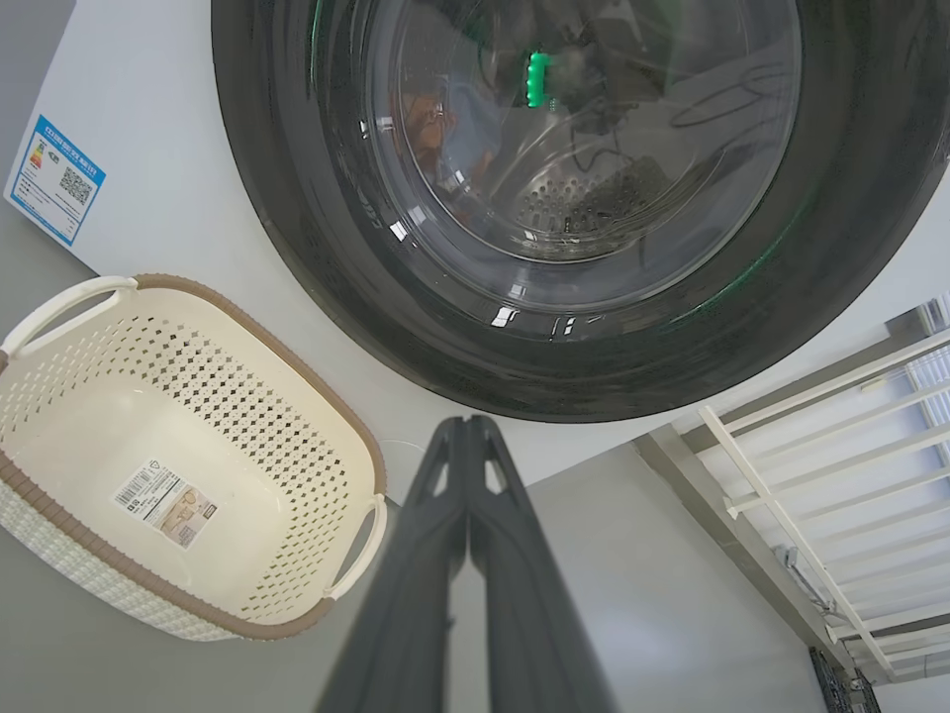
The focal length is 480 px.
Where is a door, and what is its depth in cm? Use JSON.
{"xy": [314, 249], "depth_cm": 36.9}
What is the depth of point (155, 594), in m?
0.291
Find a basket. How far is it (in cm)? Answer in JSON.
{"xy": [244, 395], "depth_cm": 48.1}
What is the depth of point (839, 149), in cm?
28.5
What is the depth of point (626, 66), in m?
0.334
